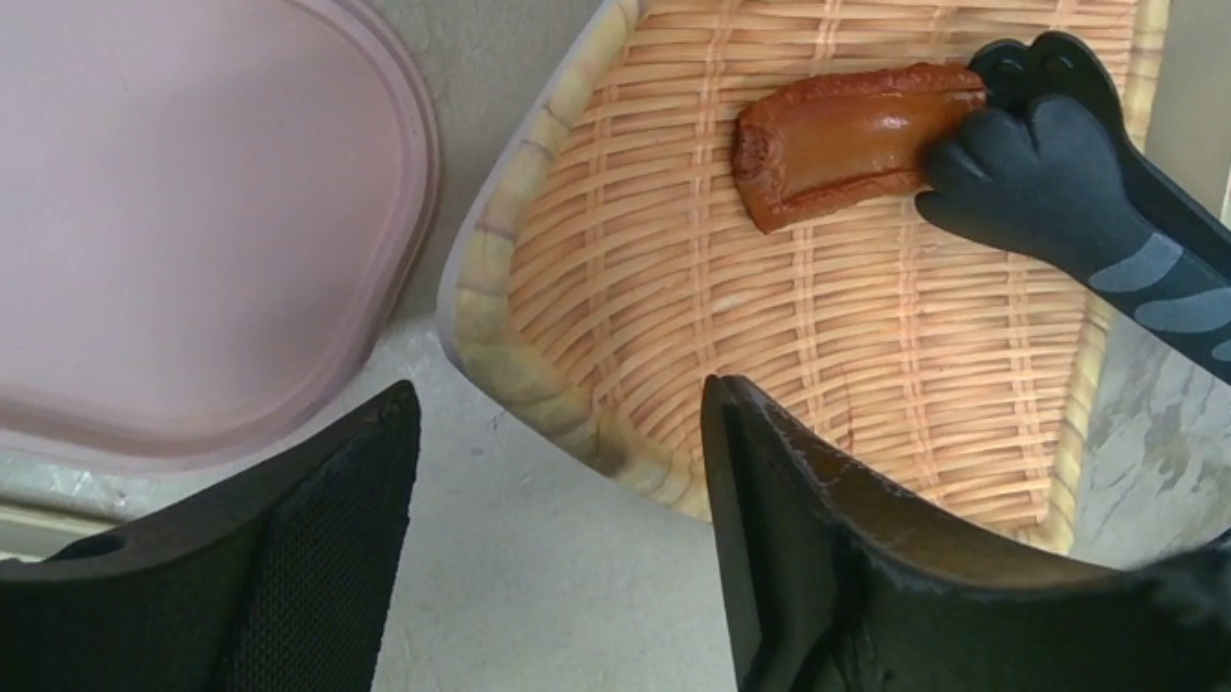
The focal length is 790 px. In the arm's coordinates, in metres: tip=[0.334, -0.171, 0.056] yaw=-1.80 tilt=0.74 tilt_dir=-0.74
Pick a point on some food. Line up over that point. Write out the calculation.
Food: at (833, 140)
Where the gripper would land: (573, 387)
Gap right in the picture ≈ 0.070 m
Gap up in the picture ≈ 0.044 m
Picture right, in the arm's axes = (cos(yaw), sin(yaw)) = (cos(-1.80), sin(-1.80)) = (-0.227, -0.974)
Picture up, in the arm's axes = (-sin(yaw), cos(yaw)) = (0.974, -0.227)
Move = gap right × picture right + gap up × picture up = 0.070 × (-0.227, -0.974) + 0.044 × (0.974, -0.227) = (0.027, -0.078) m
Target = tip + move = (0.334, -0.171) + (0.027, -0.078) = (0.361, -0.249) m
Length of the move = √(0.027² + (-0.078)²) = 0.083 m
Lined up before the move (within 0.02 m)? 0.083 ≥ 0.02, so no
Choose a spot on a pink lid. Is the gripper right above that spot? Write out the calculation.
Pink lid: at (131, 140)
Where the gripper would land: (573, 387)
Gap right in the picture ≈ -0.072 m
Gap up in the picture ≈ 0.046 m
Picture right, in the arm's axes = (cos(yaw), sin(yaw)) = (cos(-1.80), sin(-1.80)) = (-0.227, -0.974)
Picture up, in the arm's axes = (-sin(yaw), cos(yaw)) = (0.974, -0.227)
Move = gap right × picture right + gap up × picture up = -0.072 × (-0.227, -0.974) + 0.046 × (0.974, -0.227) = (0.061, 0.060) m
Target = tip + move = (0.334, -0.171) + (0.061, 0.060) = (0.395, -0.111) m
Length of the move = √(0.061² + 0.060²) = 0.086 m
Lined up (within 0.02 m)? 0.086 ≥ 0.02, so no
